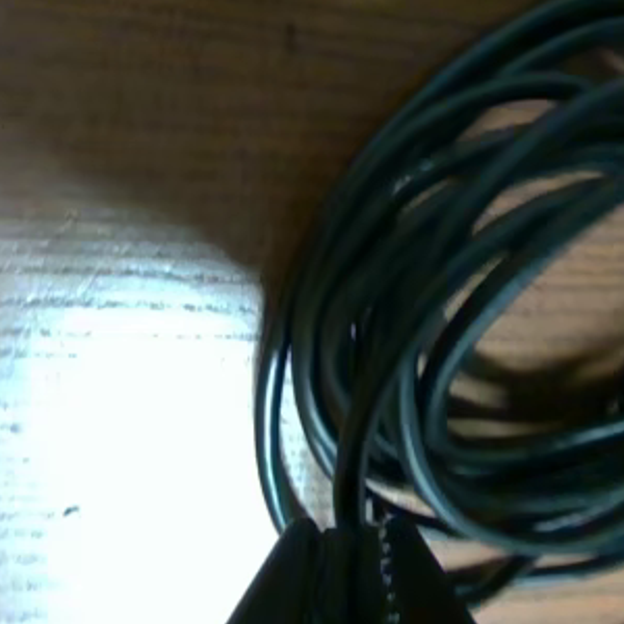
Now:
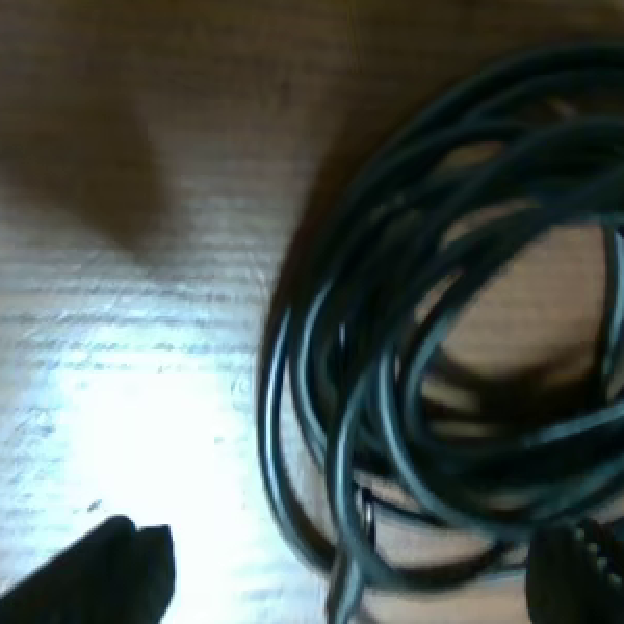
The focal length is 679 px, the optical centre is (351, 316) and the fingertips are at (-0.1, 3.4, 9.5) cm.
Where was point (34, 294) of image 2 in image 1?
out of view
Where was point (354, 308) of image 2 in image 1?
[371, 297]
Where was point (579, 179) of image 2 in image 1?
out of view
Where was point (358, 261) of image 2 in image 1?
[378, 239]
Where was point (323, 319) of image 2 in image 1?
[333, 307]
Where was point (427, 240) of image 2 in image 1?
[462, 216]
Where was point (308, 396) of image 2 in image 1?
[314, 395]
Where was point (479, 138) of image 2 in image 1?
[521, 95]
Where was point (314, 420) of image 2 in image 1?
[320, 423]
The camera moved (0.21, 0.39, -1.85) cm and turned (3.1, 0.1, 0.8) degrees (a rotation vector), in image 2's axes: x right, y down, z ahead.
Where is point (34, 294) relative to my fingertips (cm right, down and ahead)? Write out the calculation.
Same point in image 1: out of view, so can't triangulate
Depth ≈ 12.7 cm
Right of the camera = (x - centre x) × depth / focal length = (34 - 351) × 12.7 / 679 = -5.9 cm
Down from the camera = (y - centre y) × depth / focal length = (294 - 316) × 12.7 / 679 = -0.4 cm
From the fingertips = (right, down, depth) - fingertips = (-5.9, -0.4, 12.7) - (-0.1, 3.4, 9.5) = (-5.8, -3.8, 3.2) cm
Between the fingers? no
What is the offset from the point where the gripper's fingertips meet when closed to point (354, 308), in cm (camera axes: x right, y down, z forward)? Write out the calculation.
Same point in image 1: (371, 297)
Lens distortion: small
With the camera's turn undone = (371, 297) rotated by (-3.1, -0.1, -0.8) degrees = (370, 333)
Parallax in y = 333 - 308 = 25 px
Pixels from centre = 333 - 316 = 17 px
Depth = (focal length × move down - pixels from centre × move ahead) / parallax = (679 × 0.39 - 17 × (-1.85)) / 25 = (264.81 - (-31.45)) / 25 = 296.26 / 25 = 11.9 cm
Right of the camera = (x - centre x) × depth / focal length = (354 - 351) × 11.9 / 679 = 0.1 cm
Down from the camera = (y - centre y) × depth / focal length = (308 - 316) × 11.9 / 679 = -0.1 cm
From the fingertips = (right, down, depth) - fingertips = (0.1, -0.1, 11.9) - (-0.1, 3.4, 9.5) = (0.2, -3.5, 2.4) cm
Between the fingers? no
